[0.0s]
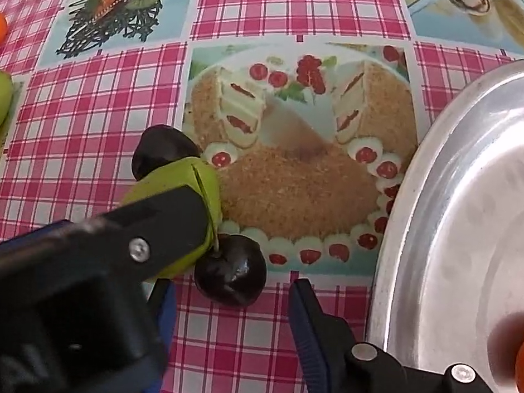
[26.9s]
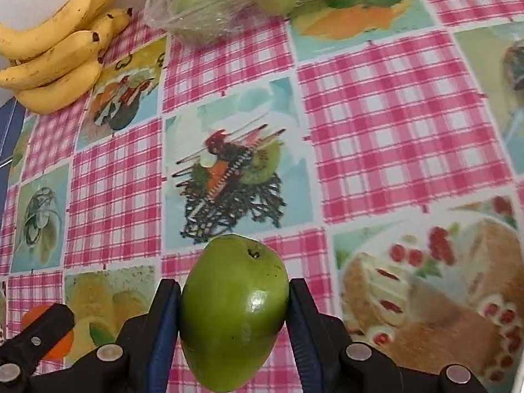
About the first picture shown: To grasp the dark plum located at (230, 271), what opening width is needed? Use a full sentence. The width of the dark plum located at (230, 271) is 25 mm.
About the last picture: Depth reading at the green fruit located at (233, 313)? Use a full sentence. The estimated depth of the green fruit located at (233, 313) from the camera is 100 mm.
